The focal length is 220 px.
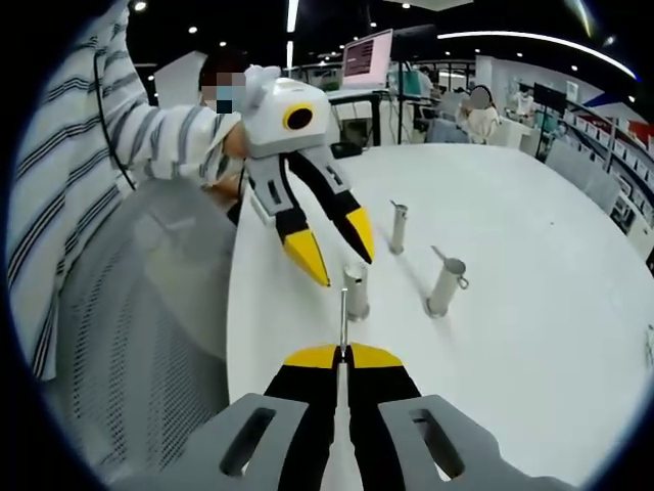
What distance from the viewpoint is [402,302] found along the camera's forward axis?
21.4cm

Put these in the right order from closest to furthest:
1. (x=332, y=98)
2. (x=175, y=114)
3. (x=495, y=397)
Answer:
(x=495, y=397) → (x=175, y=114) → (x=332, y=98)

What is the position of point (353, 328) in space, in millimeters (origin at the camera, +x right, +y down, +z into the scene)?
(14, 74, 197)

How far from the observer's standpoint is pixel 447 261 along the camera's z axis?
164 mm

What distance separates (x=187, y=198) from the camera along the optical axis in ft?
0.882

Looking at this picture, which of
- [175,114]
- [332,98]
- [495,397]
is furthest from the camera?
[332,98]

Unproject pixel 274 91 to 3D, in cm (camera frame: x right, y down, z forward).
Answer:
(-4.9, -12.2, 12.9)

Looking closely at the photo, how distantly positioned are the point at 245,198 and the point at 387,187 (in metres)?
0.289

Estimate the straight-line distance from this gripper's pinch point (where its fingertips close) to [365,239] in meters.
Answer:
0.097

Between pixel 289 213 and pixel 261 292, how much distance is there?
11.3 centimetres

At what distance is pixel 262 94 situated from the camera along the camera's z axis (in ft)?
0.431

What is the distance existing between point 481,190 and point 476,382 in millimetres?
392

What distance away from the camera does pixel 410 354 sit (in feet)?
0.561

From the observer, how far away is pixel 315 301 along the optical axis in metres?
0.224

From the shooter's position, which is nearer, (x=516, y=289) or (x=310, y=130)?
(x=310, y=130)

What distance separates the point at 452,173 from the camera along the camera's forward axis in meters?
0.445

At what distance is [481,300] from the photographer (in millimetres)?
200

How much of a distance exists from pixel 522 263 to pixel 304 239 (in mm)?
299

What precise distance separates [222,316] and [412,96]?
1972 mm

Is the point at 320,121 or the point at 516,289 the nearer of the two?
the point at 320,121

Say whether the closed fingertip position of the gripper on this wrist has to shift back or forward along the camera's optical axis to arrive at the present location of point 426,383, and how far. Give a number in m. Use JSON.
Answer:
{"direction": "forward", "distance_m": 0.023}

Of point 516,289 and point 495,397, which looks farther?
point 516,289

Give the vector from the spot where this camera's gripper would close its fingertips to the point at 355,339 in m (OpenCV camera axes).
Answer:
(0.012, 0.020, 0.063)

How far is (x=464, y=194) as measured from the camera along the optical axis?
0.368 metres

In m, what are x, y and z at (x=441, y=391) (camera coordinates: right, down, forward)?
(0.088, 0.119, 0.140)

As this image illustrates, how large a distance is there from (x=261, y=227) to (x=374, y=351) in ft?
0.943

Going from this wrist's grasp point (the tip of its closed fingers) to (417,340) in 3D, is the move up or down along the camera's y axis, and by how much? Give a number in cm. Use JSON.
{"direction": "down", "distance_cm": 2.1}
